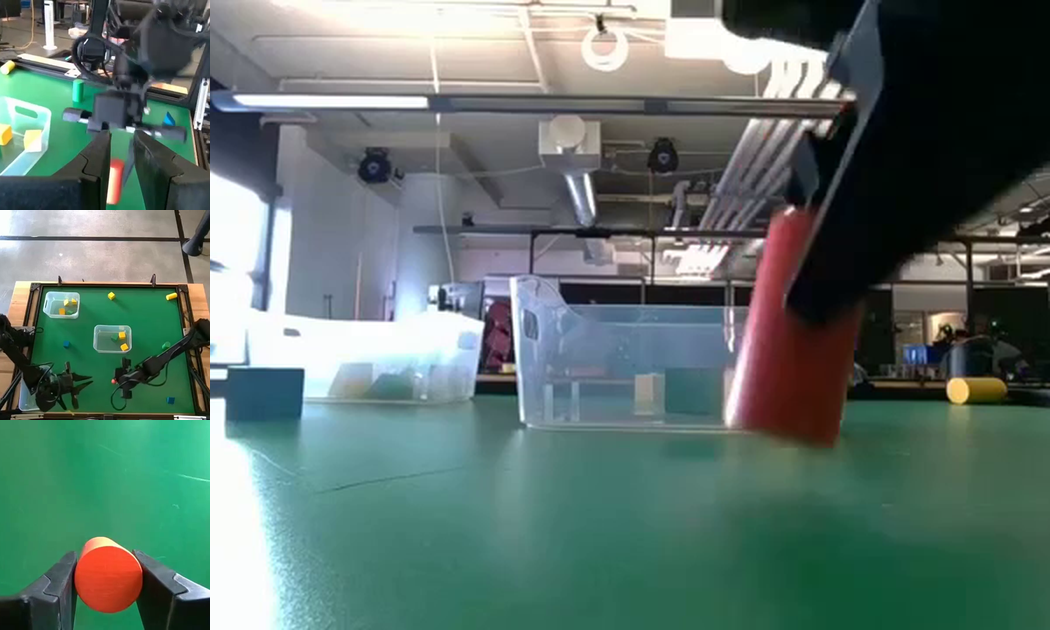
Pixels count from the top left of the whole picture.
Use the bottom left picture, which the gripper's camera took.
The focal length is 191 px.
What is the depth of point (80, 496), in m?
0.166
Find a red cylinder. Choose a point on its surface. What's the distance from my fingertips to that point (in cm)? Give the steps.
Where the fingertips would meet: pixel (107, 558), depth: about 10.9 cm
Red cylinder: pixel (108, 574), depth: about 7.9 cm
Forward = object depth - fingertip depth = 7.9 - 10.9 = -3.0 cm
Right of the fingertips: about -0.2 cm
Down from the fingertips: about 0.2 cm
Straight-line distance = sqrt(forward^2 + right^2 + down^2) = sqrt((-3.0)^2 + (-0.2)^2 + 0.2^2) = 3.0 cm
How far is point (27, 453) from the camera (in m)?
0.185
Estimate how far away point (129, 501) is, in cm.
16.0
